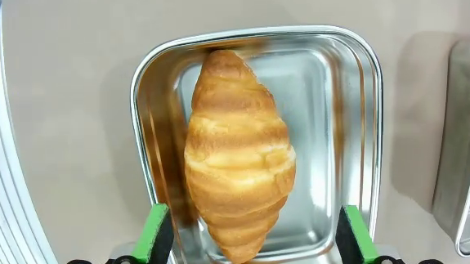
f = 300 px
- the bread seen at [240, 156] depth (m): 0.160
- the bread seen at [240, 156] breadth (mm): 63
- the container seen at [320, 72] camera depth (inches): 7.4
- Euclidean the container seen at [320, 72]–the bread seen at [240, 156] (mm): 78
